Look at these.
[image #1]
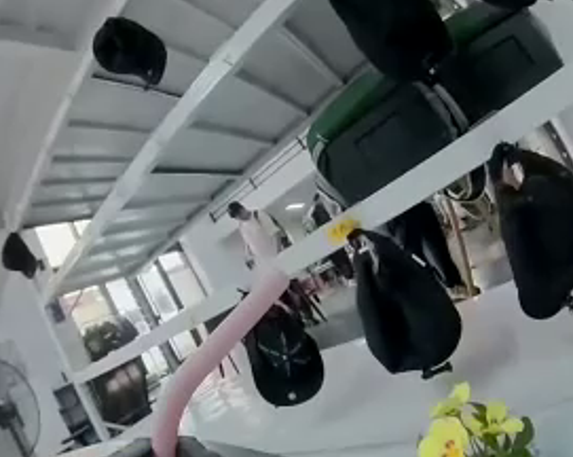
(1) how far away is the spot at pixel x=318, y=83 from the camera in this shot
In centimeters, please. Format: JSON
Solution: {"answer_cm": 105.9}
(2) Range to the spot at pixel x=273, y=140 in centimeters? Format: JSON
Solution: {"answer_cm": 126.3}
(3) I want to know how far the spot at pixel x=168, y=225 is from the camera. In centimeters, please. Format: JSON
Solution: {"answer_cm": 140.2}
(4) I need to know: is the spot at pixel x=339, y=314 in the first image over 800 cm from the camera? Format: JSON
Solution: {"answer": false}
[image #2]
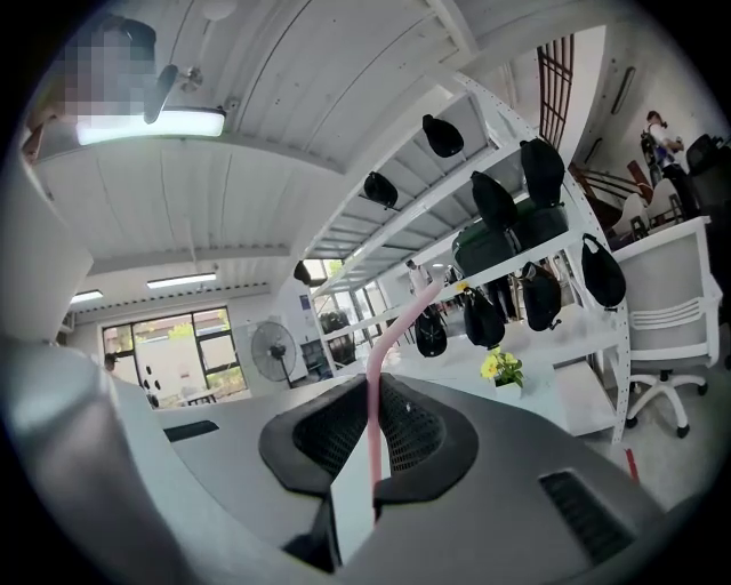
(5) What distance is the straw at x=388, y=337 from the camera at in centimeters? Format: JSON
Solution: {"answer_cm": 10.4}
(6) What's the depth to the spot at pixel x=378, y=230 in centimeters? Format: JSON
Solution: {"answer_cm": 173.0}
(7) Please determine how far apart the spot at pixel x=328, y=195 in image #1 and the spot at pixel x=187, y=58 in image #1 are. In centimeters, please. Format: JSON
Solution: {"answer_cm": 82.6}
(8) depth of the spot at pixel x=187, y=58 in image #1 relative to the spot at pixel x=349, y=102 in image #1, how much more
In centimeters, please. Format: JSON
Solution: {"answer_cm": 43.0}
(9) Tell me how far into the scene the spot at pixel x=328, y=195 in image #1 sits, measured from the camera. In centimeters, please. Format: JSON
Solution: {"answer_cm": 76.8}
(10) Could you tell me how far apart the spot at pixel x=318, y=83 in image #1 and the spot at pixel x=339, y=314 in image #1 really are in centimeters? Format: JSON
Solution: {"answer_cm": 292.2}
